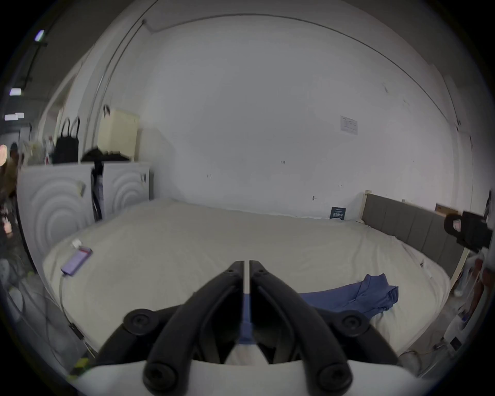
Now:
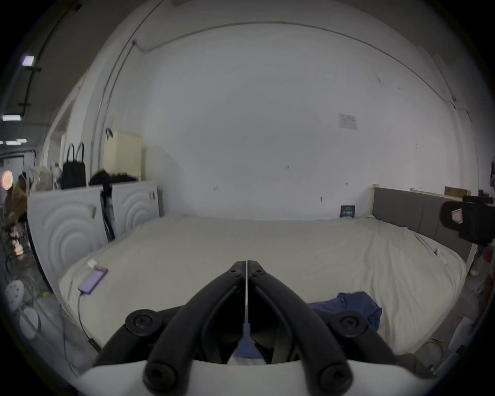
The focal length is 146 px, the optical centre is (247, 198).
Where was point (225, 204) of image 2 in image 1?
[217, 193]
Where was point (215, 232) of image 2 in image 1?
[204, 220]
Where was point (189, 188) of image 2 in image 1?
[181, 173]
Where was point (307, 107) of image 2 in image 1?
[311, 106]
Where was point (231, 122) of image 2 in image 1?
[232, 111]
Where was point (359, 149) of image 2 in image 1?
[356, 154]
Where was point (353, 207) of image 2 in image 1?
[343, 210]
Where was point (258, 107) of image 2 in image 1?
[261, 100]
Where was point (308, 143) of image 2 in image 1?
[306, 141]
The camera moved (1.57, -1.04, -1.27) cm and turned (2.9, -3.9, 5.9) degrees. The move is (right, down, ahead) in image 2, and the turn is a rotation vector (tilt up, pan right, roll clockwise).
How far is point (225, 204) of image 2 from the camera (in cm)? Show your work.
In image 1: (217, 193)
Lens distortion: small
Corrected for the turn = (217, 193) rotated by (-2.9, 3.9, -5.9) degrees = (227, 203)
Parallax in x = 227 - 225 = 2 px, too small to triangulate
Depth by eye ≈ 135.4 cm
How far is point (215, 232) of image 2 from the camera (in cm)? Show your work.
In image 1: (204, 220)
Lens distortion: small
Corrected for the turn = (204, 220) rotated by (-2.9, 3.9, -5.9) degrees = (217, 231)
Parallax in x = 217 - 215 = 2 px, too small to triangulate
Depth by eye ≈ 89.0 cm
